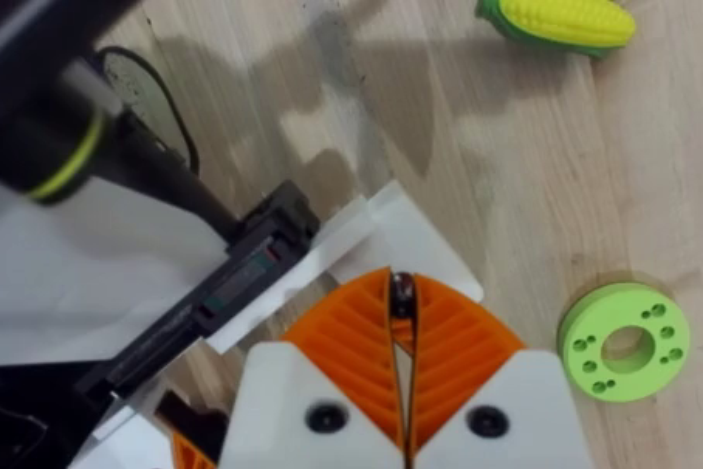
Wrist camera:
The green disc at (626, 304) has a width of 0.087 m.
